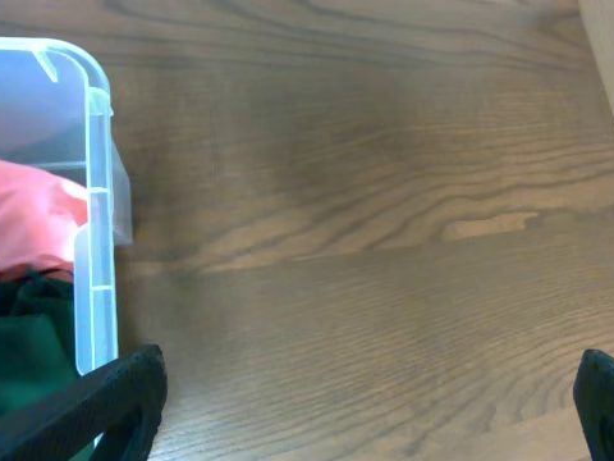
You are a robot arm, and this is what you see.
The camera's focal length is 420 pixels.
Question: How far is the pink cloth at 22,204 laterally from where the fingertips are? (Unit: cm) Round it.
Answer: 25 cm left

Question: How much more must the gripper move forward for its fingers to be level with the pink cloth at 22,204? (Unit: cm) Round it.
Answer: 20 cm

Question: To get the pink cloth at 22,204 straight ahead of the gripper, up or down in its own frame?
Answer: down

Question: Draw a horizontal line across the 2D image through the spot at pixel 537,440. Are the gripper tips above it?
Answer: yes

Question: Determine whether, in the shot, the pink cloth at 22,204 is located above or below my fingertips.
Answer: above

